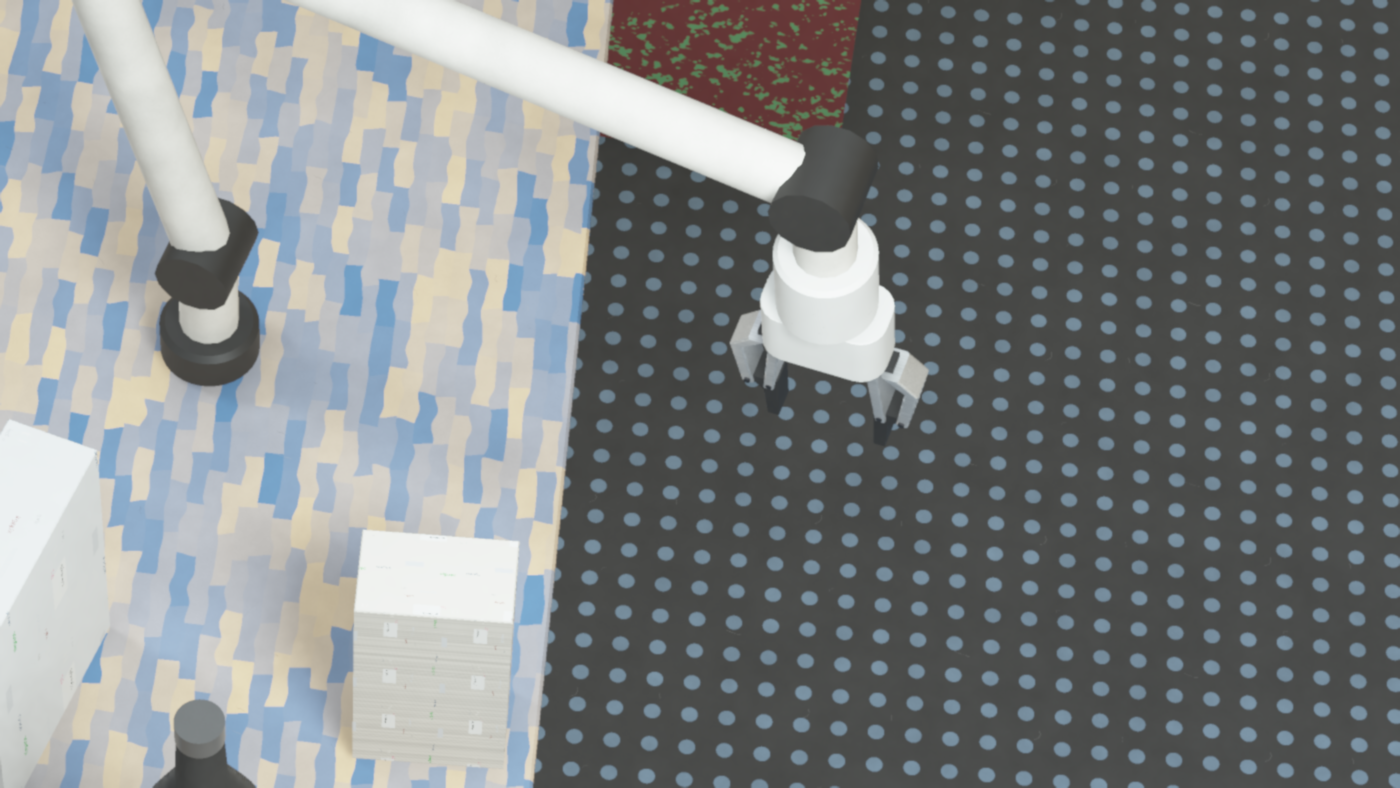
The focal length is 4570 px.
camera to point column 29, row 499 longer than camera to point column 197, row 6? Write 1 for yes and 0 for no.
0

Give me the range from the camera to point column 34, row 664. Measure in m. No need to be exact.
About 2.9m.

is the box @ column 433, row 648 closer than 1.3m to the camera
Write 1 for yes and 0 for no.
0

Could you estimate how far point column 812, row 328 is from the camera? Measure in m. No need to be exact.
About 2.8m.

What's the camera's distance to point column 258, row 459? Measure in m. No need to be exact.
About 3.1m.

Compute the depth of point column 90, row 526 in camera coordinates. Measure in m. No need to be exact.
About 2.9m.

How far are point column 29, row 499 and the box @ column 433, row 648 from each other? Measure in m. No need to be exact.
About 0.3m.

how far away is point column 197, row 6 from point column 65, row 490
Measure in m. No need to be exact.
About 0.6m.

